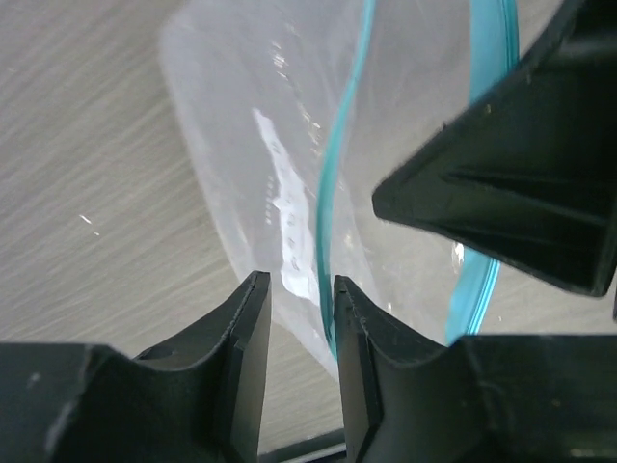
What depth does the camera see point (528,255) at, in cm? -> I'd say 11.4 cm.
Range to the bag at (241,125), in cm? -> It's 32.7 cm away.
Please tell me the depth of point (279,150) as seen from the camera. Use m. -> The camera is 0.330 m from point (279,150).
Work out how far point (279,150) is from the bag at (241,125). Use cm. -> About 3.9 cm apart.
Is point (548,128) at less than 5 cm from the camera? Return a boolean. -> False
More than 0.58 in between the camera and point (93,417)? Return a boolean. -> True
